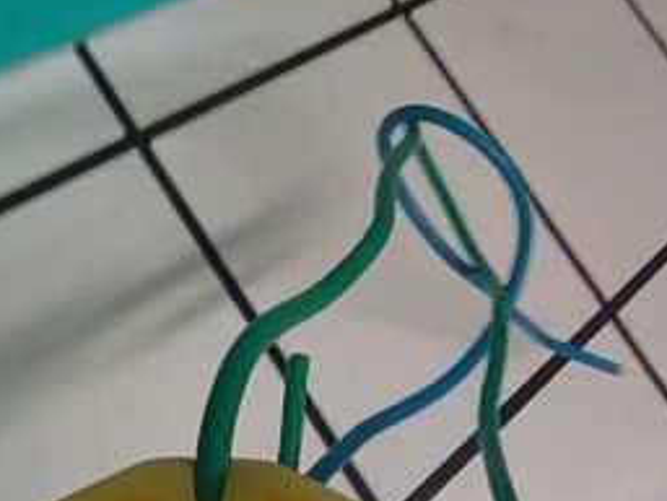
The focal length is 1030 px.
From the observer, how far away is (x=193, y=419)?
211 millimetres

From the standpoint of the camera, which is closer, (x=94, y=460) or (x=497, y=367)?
(x=94, y=460)

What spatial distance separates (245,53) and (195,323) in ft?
0.239

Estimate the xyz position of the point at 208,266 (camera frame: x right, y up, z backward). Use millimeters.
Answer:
(-28, -3, -225)

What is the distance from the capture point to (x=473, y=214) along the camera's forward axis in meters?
0.277

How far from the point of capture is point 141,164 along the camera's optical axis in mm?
224

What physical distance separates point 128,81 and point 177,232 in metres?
0.037

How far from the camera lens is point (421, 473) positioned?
9.41 inches

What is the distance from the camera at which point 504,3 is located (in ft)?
1.038

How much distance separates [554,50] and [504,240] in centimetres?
7.5

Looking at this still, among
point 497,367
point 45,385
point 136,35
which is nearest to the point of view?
point 45,385

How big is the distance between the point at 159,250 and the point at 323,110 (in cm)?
6.4

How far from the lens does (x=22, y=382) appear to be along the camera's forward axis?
0.193 metres

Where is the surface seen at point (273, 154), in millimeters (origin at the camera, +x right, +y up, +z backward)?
(-15, 23, -246)

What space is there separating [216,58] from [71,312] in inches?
3.05

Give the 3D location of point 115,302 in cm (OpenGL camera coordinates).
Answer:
(-4.5, -1.1, -21.0)

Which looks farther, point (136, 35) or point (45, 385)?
point (136, 35)

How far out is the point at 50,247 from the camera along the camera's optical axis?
20.5 centimetres

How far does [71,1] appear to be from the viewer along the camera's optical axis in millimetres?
102

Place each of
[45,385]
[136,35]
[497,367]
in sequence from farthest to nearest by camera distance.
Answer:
[497,367] > [136,35] > [45,385]

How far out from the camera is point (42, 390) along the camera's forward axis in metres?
0.195

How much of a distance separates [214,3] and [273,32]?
0.057 feet
